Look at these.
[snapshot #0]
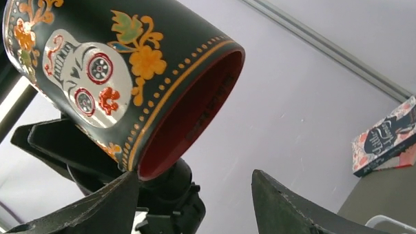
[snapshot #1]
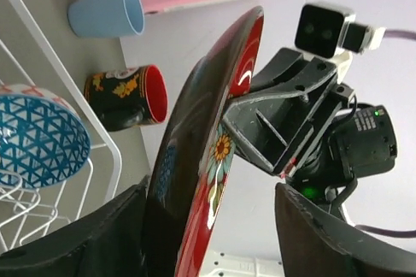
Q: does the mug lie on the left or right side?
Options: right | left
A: left
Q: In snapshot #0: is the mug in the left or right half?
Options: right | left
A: left
